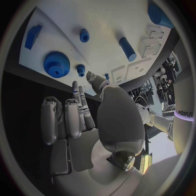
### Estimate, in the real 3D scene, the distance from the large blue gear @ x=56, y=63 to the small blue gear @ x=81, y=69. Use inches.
2.2

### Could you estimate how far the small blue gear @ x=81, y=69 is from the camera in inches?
4.8

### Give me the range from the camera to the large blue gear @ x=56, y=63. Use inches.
3.3

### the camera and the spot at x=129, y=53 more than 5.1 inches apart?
no

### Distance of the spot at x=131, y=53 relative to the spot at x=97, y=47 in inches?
2.3

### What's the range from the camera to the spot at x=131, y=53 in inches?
2.6

